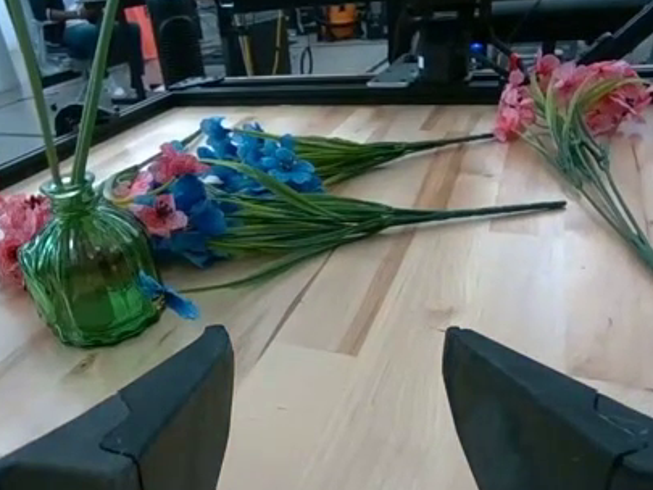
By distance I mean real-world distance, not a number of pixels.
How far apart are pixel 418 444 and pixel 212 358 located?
5.21 inches

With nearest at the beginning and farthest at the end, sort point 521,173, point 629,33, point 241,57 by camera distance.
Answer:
point 521,173
point 629,33
point 241,57

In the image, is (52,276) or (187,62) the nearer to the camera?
(52,276)

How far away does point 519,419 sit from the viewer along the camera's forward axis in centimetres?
7.8

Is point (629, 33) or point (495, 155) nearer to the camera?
point (495, 155)

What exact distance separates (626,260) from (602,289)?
1.34 inches

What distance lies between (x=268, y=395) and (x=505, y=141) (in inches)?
13.66

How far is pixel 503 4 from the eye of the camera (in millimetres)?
836

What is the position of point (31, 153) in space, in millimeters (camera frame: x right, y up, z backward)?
(-309, 95, -527)

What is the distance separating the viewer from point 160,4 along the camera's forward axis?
1440 mm

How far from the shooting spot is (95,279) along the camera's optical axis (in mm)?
248

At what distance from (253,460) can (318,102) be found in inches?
20.91

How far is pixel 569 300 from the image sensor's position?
0.27 m

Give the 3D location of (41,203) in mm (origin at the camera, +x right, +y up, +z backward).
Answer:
(-167, 24, -295)

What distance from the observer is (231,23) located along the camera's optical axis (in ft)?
3.49

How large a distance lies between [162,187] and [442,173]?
22.3cm

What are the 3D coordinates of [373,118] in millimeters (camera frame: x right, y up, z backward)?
(50, 138, -580)

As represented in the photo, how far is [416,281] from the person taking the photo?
0.29 metres

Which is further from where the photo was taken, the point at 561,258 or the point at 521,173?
the point at 521,173

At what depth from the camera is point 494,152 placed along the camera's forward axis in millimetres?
455

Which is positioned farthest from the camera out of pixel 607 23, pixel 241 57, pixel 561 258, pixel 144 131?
pixel 241 57

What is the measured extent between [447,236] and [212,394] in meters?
0.27

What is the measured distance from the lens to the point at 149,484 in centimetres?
5.9
